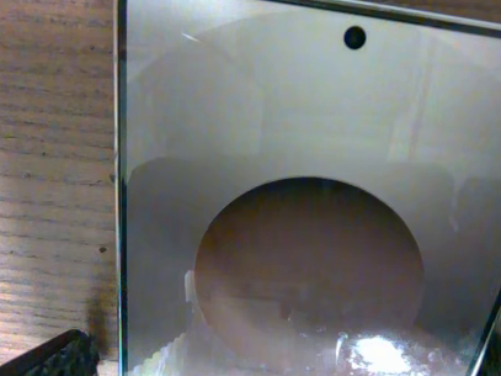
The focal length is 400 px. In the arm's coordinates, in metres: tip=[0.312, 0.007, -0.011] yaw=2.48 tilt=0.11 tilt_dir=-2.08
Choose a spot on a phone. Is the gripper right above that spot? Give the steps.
Phone: pixel (345, 128)
Where the gripper would land: (285, 356)
Error right in the image ≈ 0.010 m
Error up in the image ≈ 0.055 m
Image right, in the arm's axes = (cos(yaw), sin(yaw)) = (cos(2.48), sin(2.48)) = (-0.789, 0.614)
Image up, in the arm's axes = (-sin(yaw), cos(yaw)) = (-0.614, -0.789)
Move = error right · image right + error up · image up = 0.010 · (-0.789, 0.614) + 0.055 · (-0.614, -0.789) = (-0.042, -0.037) m
Target = tip + move = (0.312, 0.007) + (-0.042, -0.037) = (0.270, -0.030) m
Distance to move = √((-0.042)² + (-0.037)²) = 0.056 m
Lined up (within 0.02 m)? 0.056 ≥ 0.02, so no
